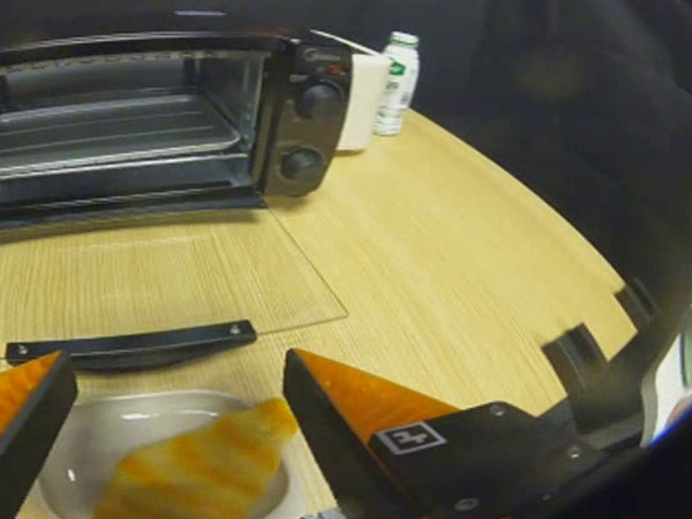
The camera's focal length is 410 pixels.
the toaster oven seen at (109, 130) distance to camera: 30.1 cm
camera range to pixel (23, 473): 6.7 cm
the food seen at (196, 479) to the toaster oven seen at (109, 130) dist: 32.9 cm
lens-to-food seen at (196, 479) distance: 18.0 cm
depth reading for pixel (183, 512): 16.2 cm
the table seen at (458, 255) camera distance: 40.0 cm
d_depth(pixel (404, 245), pixel (227, 36)): 15.4 cm
